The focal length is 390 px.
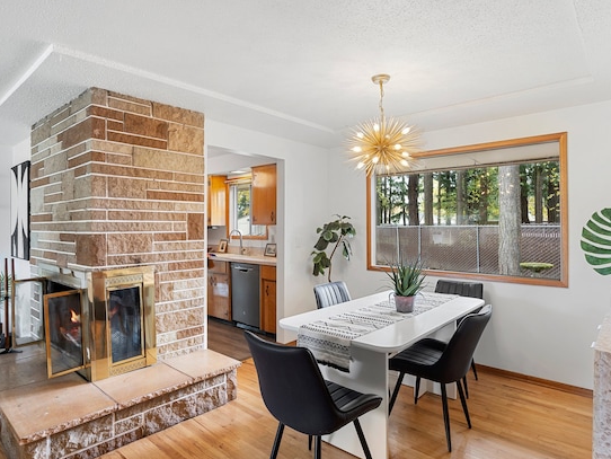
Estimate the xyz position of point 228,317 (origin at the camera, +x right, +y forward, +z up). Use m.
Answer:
(-1.04, 5.12, -1.18)

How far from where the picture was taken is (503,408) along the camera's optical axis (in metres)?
2.92

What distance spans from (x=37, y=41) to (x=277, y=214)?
2.75 m

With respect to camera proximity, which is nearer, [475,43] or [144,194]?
[475,43]

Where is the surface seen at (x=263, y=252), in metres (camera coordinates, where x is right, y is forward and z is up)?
(-0.62, 5.61, -0.33)

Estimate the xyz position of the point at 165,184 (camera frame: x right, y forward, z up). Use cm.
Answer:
(-111, 300, 35)

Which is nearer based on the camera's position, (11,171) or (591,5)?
(591,5)

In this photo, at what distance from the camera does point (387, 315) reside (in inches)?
103

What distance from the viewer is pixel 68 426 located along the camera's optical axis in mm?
2065

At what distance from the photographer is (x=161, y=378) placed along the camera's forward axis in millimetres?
2653

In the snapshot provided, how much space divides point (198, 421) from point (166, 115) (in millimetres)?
2288

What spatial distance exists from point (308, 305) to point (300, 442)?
2.23 metres

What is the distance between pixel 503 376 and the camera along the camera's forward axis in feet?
11.6

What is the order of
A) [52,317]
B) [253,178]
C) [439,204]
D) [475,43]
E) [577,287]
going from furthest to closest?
1. [253,178]
2. [439,204]
3. [577,287]
4. [52,317]
5. [475,43]

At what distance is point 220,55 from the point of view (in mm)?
2241

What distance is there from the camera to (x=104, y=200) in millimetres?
2616

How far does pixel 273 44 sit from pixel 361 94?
1019 millimetres

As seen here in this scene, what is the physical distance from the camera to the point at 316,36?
2.05 meters

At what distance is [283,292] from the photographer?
433cm

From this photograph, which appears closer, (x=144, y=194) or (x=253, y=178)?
(x=144, y=194)

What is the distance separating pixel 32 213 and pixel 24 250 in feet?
1.90

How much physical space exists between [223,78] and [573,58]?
7.03ft

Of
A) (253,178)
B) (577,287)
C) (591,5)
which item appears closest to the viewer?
(591,5)
